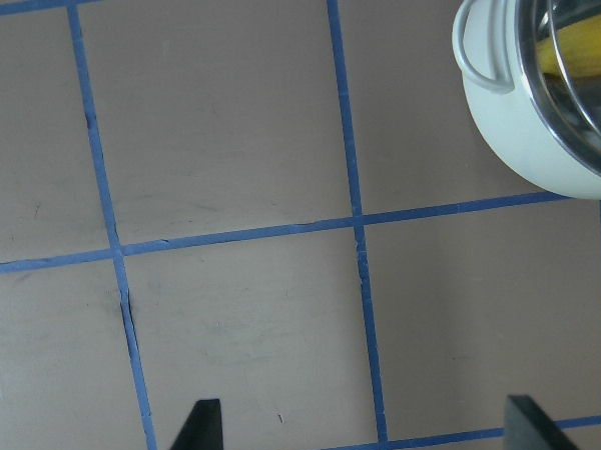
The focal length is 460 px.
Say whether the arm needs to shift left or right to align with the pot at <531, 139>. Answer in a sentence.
To bring the tool in line with the pot at <531, 139>, nudge it right.

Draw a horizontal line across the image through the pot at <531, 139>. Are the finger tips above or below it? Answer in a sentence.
The finger tips appear below the pot at <531, 139> in the image.

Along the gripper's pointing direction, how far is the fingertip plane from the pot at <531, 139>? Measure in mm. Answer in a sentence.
The approach-axis offset between the TCP and the pot at <531, 139> is 189 mm.

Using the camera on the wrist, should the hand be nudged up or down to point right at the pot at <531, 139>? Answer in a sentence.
From the wrist cam's viewpoint, getting the tool on the pot at <531, 139> means going up.

